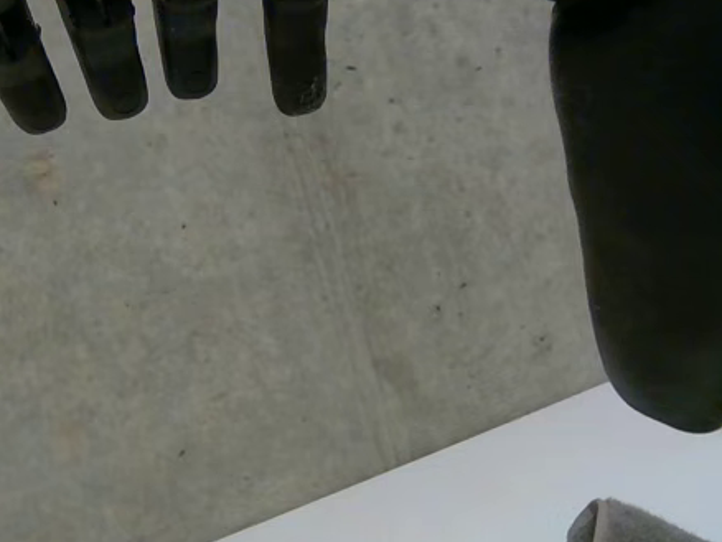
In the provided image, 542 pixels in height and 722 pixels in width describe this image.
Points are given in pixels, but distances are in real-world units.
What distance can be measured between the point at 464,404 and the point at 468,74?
36.4 cm

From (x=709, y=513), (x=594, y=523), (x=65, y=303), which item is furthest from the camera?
(x=65, y=303)

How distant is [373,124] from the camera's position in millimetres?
690

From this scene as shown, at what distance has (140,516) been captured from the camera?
0.625 m

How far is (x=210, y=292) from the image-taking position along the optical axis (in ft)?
2.103

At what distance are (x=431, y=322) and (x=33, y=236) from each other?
0.415 m

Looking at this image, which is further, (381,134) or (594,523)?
(381,134)

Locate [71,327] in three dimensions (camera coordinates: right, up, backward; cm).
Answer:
(-27.8, -5.4, -60.0)

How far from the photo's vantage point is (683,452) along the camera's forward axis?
0.577 m

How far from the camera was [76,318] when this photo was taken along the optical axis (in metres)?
0.602

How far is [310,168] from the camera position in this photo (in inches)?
26.39

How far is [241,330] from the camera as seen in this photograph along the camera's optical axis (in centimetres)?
65.2

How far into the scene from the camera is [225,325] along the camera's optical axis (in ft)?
2.121

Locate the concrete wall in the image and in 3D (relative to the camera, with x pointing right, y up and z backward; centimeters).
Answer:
[196,359], at (-16.6, -9.0, -63.9)

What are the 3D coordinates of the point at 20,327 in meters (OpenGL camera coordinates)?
(-0.322, -0.053, -0.586)

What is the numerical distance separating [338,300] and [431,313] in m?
0.106

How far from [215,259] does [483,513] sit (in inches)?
13.67
